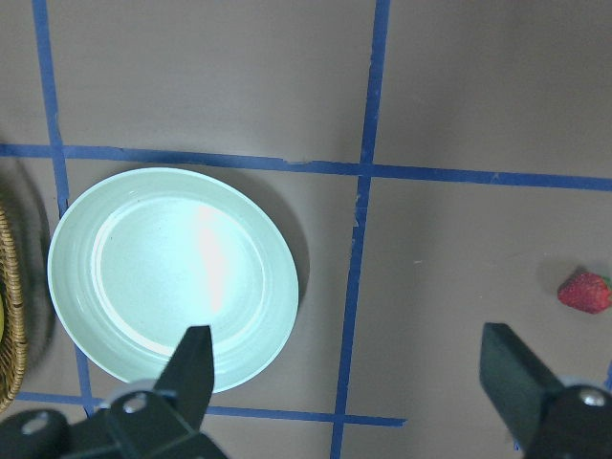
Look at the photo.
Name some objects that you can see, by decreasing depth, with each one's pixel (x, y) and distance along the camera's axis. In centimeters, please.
- white plate: [144, 256]; 36.3 cm
- brown wicker basket: [13, 340]; 35.9 cm
- red strawberry: [587, 292]; 34.4 cm

